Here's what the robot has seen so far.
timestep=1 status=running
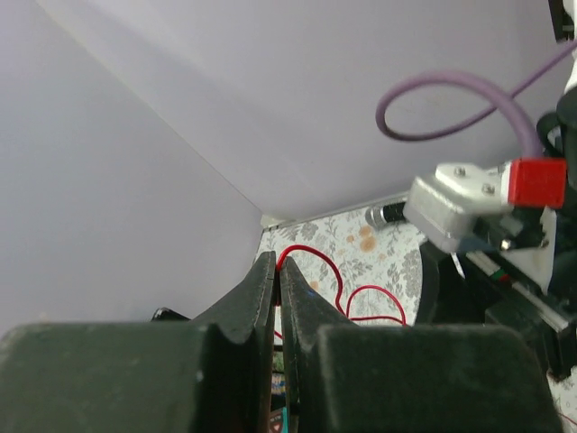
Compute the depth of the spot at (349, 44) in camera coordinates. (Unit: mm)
589
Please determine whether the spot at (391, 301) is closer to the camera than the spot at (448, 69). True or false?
false
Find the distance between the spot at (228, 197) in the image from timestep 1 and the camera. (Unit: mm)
1004
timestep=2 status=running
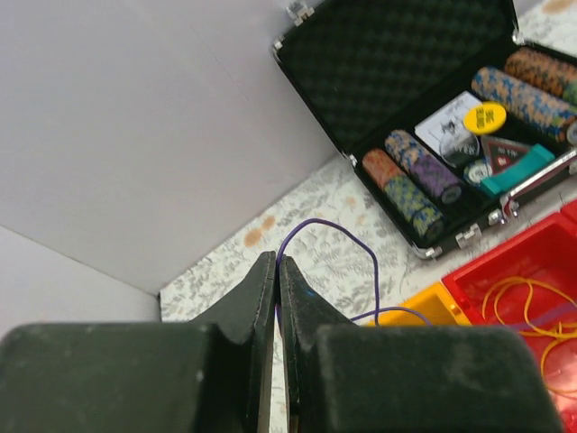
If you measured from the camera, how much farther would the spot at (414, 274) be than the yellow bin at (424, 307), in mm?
97
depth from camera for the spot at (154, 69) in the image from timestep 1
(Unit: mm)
745
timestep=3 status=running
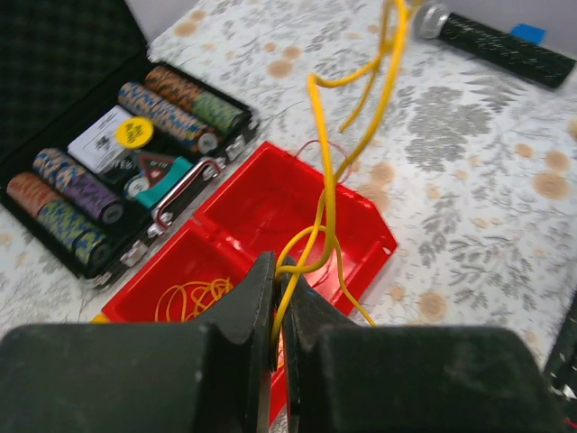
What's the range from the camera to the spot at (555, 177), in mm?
432
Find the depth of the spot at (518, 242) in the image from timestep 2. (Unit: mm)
320
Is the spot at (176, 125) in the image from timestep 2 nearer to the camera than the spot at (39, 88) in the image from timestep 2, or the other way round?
spot at (39, 88) in the image from timestep 2
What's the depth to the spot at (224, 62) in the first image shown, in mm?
679
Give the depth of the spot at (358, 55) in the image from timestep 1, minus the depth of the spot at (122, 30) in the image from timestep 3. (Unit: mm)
108
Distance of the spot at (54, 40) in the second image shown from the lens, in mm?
407
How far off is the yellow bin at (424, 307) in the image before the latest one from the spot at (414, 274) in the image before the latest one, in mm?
102
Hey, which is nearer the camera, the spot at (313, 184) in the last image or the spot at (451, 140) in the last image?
spot at (313, 184) in the last image
